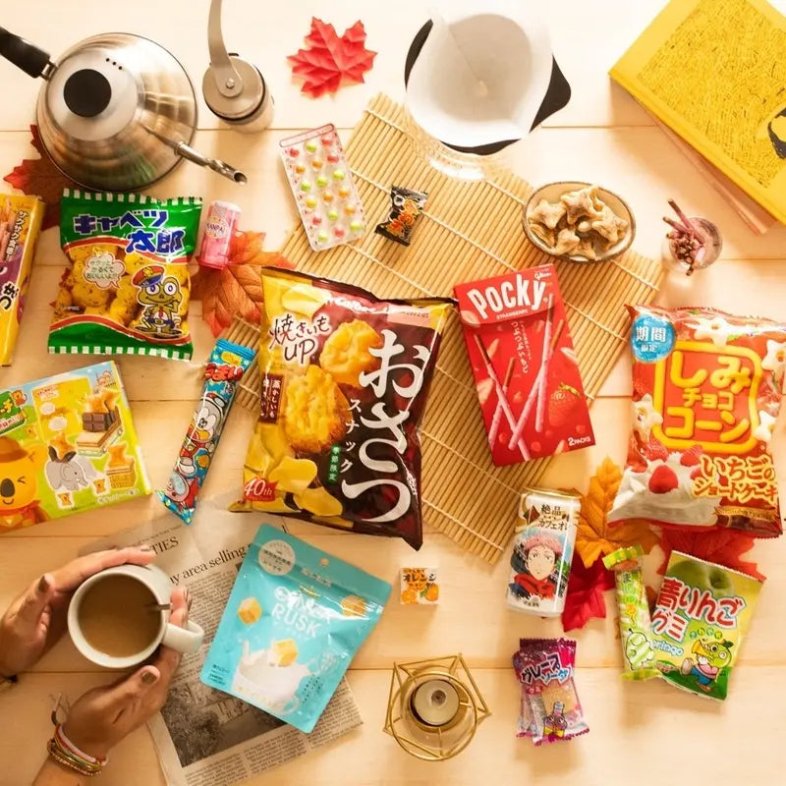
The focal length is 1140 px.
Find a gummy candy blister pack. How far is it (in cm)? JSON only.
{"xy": [323, 188], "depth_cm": 95.8}
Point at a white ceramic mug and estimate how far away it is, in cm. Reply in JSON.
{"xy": [164, 628], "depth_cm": 86.7}
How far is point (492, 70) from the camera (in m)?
0.898
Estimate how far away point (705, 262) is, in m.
0.947
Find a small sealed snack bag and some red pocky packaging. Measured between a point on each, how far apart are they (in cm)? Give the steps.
Small sealed snack bag: pixel (341, 405), depth ≈ 90.2 cm
Red pocky packaging: pixel (525, 364), depth ≈ 92.2 cm
Difference in the image plane ≈ 15.2 cm
Depth difference = 92.2 - 90.2 = 2.0 cm
Total distance = √(difference in the image plane² + depth difference²) = √(15.2² + 2.0²) = 15.3 cm
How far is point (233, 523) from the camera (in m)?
0.954
